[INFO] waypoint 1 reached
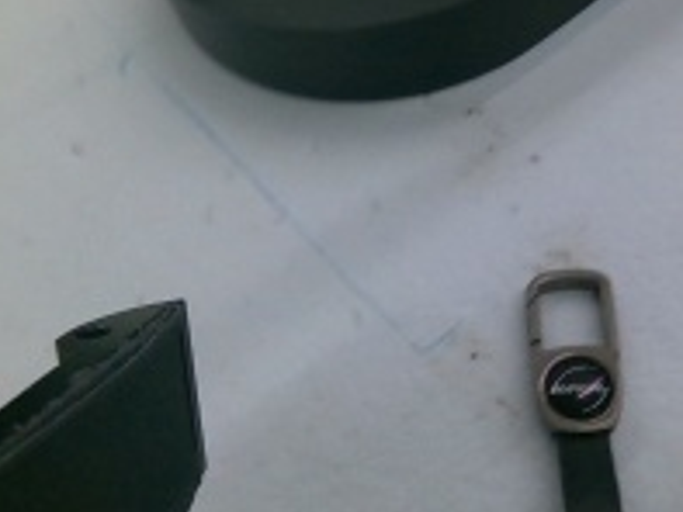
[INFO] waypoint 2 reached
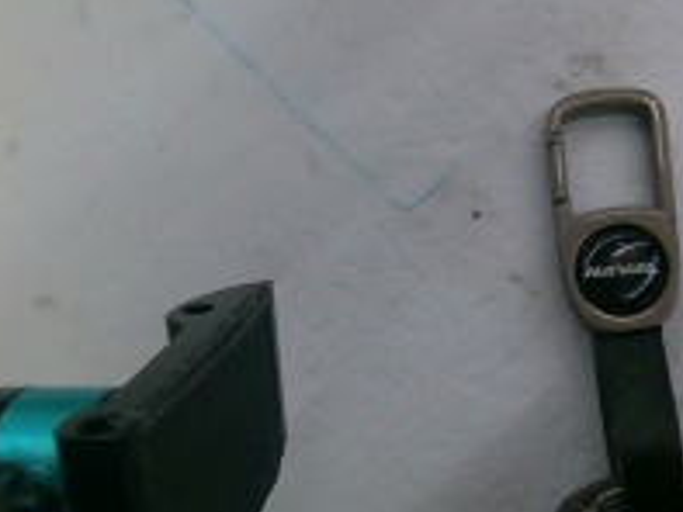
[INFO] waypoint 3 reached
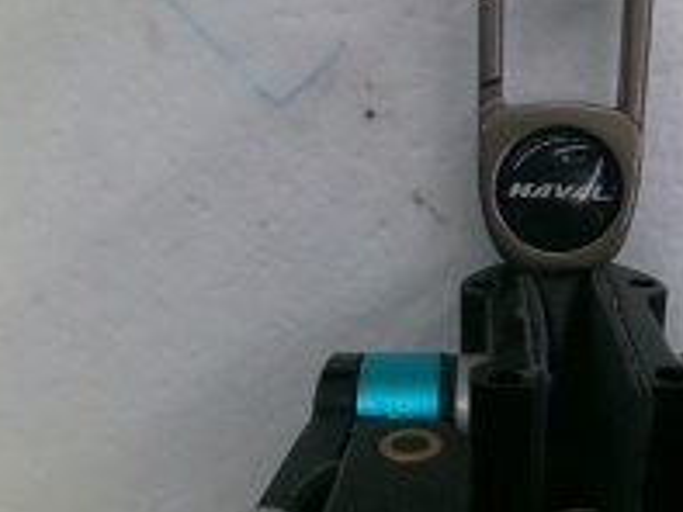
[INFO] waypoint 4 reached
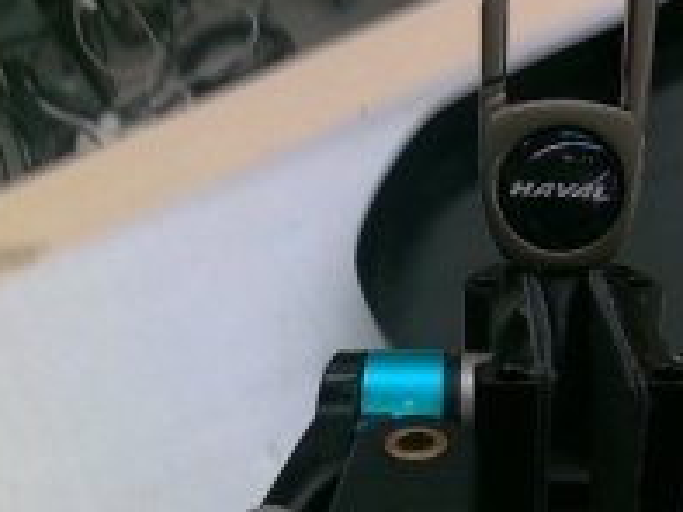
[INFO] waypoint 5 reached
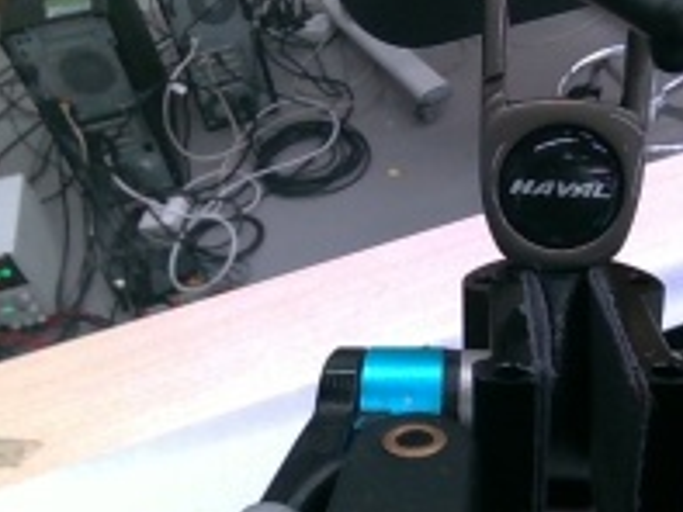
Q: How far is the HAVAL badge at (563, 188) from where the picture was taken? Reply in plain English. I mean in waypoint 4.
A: The HAVAL badge at (563, 188) has a depth from the camera of 81 millimetres.
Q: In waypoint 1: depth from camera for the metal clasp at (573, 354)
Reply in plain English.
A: The distance between the lens and the metal clasp at (573, 354) is 169 millimetres.
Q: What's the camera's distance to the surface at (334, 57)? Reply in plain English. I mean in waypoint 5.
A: From the lens, the surface at (334, 57) is about 1925 millimetres away.
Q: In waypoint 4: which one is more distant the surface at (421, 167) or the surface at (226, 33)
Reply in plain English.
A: Of the pair the surface at (421, 167) and the surface at (226, 33), the one farther out is the surface at (226, 33).
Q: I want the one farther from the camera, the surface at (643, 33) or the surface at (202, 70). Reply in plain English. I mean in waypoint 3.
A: Looking at the surface at (643, 33) and the surface at (202, 70), the one further back is the surface at (202, 70).
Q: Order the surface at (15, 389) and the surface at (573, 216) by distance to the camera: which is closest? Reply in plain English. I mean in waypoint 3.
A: The nearer to the camera, of the surface at (15, 389) and the surface at (573, 216), is the surface at (573, 216).
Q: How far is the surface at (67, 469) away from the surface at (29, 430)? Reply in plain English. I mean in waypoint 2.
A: The actual distance between the surface at (67, 469) and the surface at (29, 430) is close to 12 millimetres.
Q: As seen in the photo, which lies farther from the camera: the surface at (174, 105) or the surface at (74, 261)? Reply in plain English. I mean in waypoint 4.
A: Of the surface at (174, 105) and the surface at (74, 261), the more distant from the viewpoint is the surface at (174, 105).
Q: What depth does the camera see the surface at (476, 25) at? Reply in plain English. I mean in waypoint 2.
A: The range from the camera to the surface at (476, 25) is 142 millimetres.
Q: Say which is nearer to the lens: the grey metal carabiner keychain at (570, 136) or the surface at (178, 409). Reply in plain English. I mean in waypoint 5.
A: Of the grey metal carabiner keychain at (570, 136) and the surface at (178, 409), the camera is closer to the grey metal carabiner keychain at (570, 136).
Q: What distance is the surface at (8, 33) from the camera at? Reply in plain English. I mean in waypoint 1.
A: The photo places the surface at (8, 33) at a depth of 285 millimetres.
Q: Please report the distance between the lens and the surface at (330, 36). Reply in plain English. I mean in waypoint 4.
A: In camera coordinates, the surface at (330, 36) has a depth of 1604 millimetres.
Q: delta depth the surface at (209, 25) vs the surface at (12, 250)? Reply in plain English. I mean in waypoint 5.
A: Measured from the camera, the surface at (209, 25) sits behind the surface at (12, 250) by 288 millimetres.
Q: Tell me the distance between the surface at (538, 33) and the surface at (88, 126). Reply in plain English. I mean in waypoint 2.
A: A string stretched from the surface at (538, 33) to the surface at (88, 126) would measure 89 millimetres.
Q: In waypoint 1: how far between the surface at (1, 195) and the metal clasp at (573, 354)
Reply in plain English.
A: The actual distance between the surface at (1, 195) and the metal clasp at (573, 354) is close to 177 millimetres.
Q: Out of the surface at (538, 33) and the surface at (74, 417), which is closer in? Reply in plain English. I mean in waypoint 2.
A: Between the surface at (538, 33) and the surface at (74, 417), the one that comes first in depth is the surface at (74, 417).
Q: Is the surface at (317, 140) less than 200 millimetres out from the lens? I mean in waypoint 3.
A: Yes
